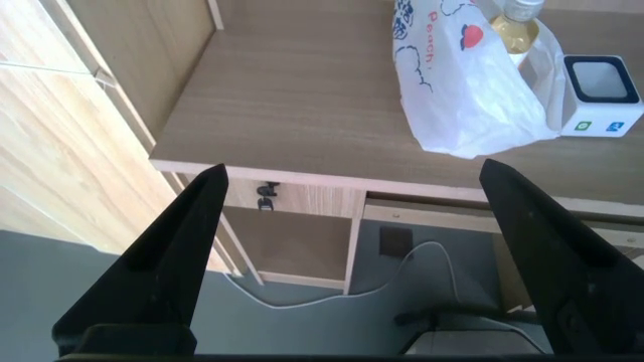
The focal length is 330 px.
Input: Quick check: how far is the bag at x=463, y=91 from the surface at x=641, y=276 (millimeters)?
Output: about 362 mm
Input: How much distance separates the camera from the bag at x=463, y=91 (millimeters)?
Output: about 395 mm
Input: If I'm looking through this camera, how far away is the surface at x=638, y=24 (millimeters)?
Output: about 666 mm
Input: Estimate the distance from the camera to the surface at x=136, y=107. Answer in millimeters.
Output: about 486 mm
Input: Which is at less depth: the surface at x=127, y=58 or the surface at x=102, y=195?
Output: the surface at x=127, y=58
